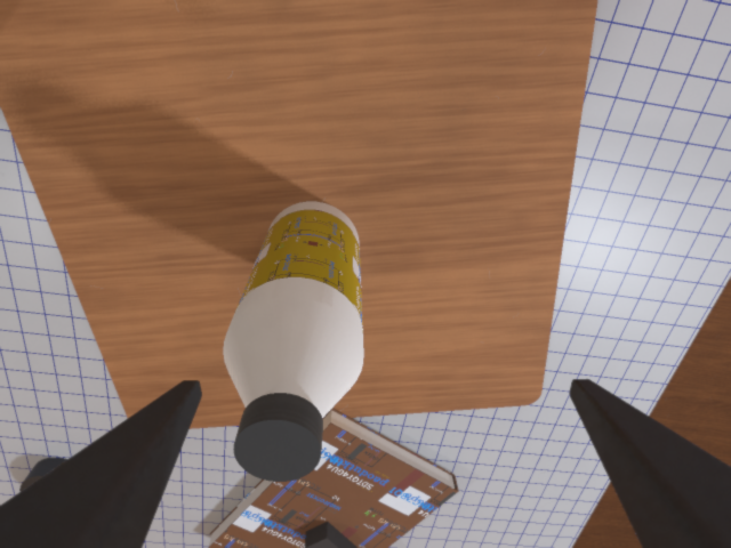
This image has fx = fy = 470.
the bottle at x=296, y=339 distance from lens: 18.2 centimeters
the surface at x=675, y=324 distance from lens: 35.4 centimeters
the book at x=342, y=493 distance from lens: 40.3 centimeters
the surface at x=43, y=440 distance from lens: 39.1 centimeters
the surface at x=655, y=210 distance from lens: 31.0 centimeters
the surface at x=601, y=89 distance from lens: 27.4 centimeters
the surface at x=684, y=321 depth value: 35.3 centimeters
